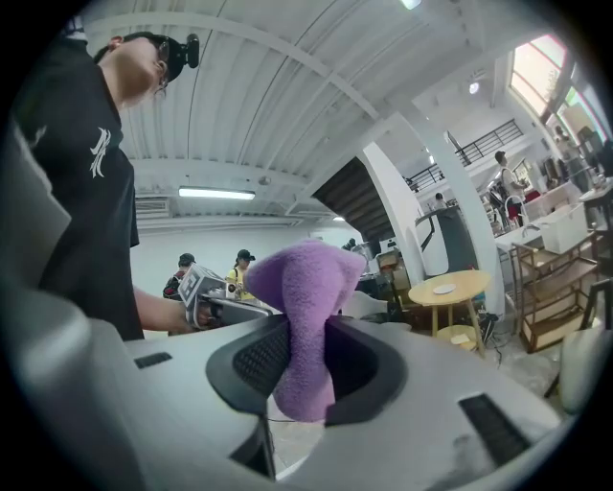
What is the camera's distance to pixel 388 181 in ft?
6.778

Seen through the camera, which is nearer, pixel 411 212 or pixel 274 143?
pixel 274 143

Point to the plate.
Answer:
[444,290]

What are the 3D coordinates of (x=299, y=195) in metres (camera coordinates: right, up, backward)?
(-0.141, 1.009, -2.834)

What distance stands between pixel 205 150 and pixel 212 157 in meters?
0.161

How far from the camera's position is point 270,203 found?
328.1 centimetres

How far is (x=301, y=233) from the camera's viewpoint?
13.959ft

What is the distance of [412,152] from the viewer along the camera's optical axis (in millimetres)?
4551

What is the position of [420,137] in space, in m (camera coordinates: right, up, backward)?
(1.252, 1.172, -1.108)

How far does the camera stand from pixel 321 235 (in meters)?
4.649

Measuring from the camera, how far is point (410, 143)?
4.142 meters

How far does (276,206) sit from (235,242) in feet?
4.288

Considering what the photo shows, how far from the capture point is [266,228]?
3721mm

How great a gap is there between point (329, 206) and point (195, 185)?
2697 mm

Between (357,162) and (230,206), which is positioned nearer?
(357,162)

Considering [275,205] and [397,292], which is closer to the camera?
[397,292]

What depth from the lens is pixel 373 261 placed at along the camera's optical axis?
7.900 feet

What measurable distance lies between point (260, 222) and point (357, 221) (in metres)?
2.408

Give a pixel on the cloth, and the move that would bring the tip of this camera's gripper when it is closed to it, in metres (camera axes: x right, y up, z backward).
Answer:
(307, 315), offset (0.008, 0.004, 0.013)
